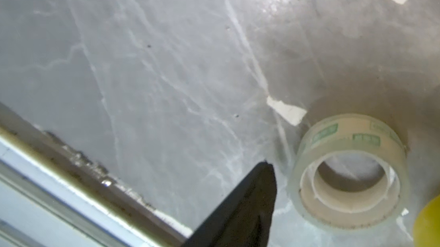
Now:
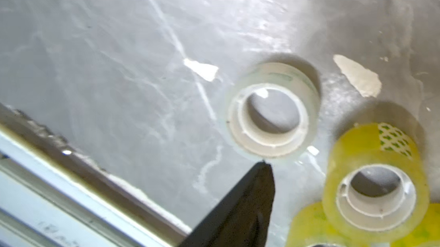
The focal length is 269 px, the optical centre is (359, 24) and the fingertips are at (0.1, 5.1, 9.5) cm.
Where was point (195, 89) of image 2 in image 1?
[274, 133]
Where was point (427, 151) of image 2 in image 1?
out of view
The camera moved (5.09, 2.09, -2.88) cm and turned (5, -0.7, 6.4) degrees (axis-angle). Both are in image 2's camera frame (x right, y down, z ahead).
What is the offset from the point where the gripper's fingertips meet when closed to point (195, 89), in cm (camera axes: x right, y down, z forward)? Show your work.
In image 1: (274, 133)
Lens distortion: small
With the camera's turn undone = (274, 133) rotated by (-5, 0.7, -6.4) degrees = (289, 170)
Disparity in x = 289 - 195 = 94 px
Pixels from centre = 289 - 359 = -70 px
Depth = (focal length · move right - pixels from centre · move ahead) / disparity = (269 · 5.09 - (-70) · (-2.88)) / 94 = (1369.21 - 201.6) / 94 = 1167.61 / 94 = 12.4 cm
Right of the camera ≈ -7.6 cm
Down from the camera ≈ 2.8 cm
Offset = (right, down, depth) - fingertips = (-7.6, 2.8, 12.4) - (0.1, 5.1, 9.5) = (-7.7, -2.3, 2.9) cm
Between the fingers? no
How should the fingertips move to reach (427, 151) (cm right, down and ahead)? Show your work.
In image 1: out of view, so can't triangulate
Depth by eye ≈ 13.6 cm
Right of the camera ≈ 3.4 cm
Down from the camera ≈ 6.0 cm
Offset = (right, down, depth) - fingertips = (3.4, 6.0, 13.6) - (0.1, 5.1, 9.5) = (3.3, 0.9, 4.1) cm
Between the fingers? no
